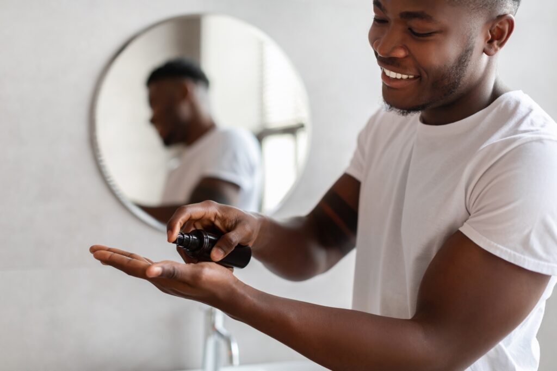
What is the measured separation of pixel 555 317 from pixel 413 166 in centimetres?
121

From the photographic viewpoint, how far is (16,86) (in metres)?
1.42

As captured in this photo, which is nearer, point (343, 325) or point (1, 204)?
point (343, 325)

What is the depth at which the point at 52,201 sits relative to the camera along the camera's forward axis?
57.6 inches

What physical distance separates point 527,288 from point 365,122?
1.05 meters

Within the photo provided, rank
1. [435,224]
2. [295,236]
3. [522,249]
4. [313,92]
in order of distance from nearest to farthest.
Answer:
1. [522,249]
2. [435,224]
3. [295,236]
4. [313,92]

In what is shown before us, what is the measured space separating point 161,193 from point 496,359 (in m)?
0.95

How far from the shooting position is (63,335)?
4.86 feet

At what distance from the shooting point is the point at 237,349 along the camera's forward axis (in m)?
1.58

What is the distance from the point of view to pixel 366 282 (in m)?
1.14

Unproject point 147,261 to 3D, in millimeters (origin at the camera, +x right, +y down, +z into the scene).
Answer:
(-173, 100, 748)

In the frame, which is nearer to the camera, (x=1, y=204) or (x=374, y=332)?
(x=374, y=332)

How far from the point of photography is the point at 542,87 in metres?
1.91

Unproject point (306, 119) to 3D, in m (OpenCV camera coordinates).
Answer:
(0.08, -0.20, 1.68)

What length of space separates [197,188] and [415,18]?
858 mm

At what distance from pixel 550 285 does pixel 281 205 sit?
0.91m

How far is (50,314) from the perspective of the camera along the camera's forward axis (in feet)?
4.83

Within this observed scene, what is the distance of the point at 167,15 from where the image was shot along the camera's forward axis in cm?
153

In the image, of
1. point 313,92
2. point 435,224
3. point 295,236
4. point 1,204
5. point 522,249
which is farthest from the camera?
point 313,92

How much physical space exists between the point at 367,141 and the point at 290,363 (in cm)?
79

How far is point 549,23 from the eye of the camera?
1886mm

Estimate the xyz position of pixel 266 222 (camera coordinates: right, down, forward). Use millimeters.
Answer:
(-23, 69, 1055)

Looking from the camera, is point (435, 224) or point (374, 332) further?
point (435, 224)
